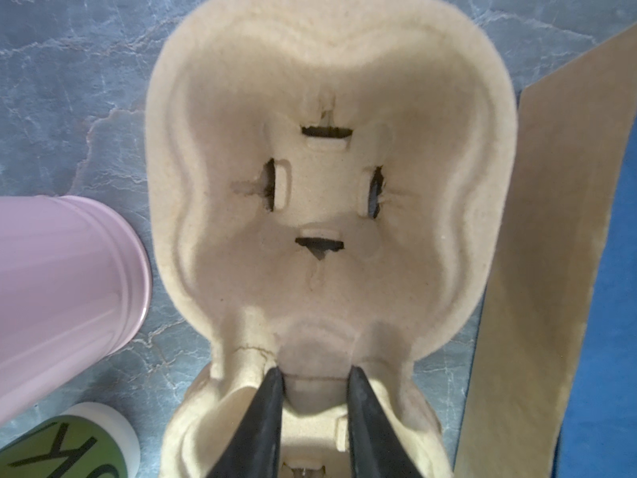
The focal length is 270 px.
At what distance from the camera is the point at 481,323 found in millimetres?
147

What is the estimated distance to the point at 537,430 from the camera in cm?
9.9

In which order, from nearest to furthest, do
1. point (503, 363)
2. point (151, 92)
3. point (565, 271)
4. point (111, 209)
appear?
1. point (151, 92)
2. point (565, 271)
3. point (503, 363)
4. point (111, 209)

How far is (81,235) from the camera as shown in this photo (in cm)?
12.3

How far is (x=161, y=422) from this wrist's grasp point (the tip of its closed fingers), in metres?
0.134

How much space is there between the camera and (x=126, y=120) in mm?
146

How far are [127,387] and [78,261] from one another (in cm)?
9.4

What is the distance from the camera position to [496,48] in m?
0.131

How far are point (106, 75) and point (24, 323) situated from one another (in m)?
0.125

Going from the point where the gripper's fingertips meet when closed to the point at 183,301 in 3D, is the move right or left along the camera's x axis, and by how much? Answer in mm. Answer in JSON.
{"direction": "left", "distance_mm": 40}

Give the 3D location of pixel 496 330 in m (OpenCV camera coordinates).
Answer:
(0.085, 0.041, 0.132)

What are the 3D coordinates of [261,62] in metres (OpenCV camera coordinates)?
(-0.016, -0.047, 0.075)

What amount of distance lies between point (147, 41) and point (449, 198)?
170 mm

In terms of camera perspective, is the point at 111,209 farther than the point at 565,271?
Yes

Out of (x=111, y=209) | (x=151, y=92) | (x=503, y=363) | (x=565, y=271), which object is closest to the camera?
(x=151, y=92)

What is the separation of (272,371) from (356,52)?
93 mm

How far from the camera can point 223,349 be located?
0.089 metres

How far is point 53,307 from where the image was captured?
0.103 metres

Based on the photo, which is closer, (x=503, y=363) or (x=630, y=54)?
(x=630, y=54)

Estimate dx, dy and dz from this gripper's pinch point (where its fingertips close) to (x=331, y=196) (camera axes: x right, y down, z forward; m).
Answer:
(0.009, -0.066, 0.027)

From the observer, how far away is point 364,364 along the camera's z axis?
0.087m

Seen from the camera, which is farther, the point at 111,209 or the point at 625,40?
the point at 111,209

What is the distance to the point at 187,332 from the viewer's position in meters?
0.160

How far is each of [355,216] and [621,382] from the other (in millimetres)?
107

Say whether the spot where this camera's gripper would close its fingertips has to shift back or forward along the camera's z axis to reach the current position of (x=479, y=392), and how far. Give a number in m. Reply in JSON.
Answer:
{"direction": "forward", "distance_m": 0.045}

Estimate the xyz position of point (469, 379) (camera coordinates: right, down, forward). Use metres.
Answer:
(0.083, 0.073, 0.152)

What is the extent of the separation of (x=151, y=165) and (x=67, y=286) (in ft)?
0.250
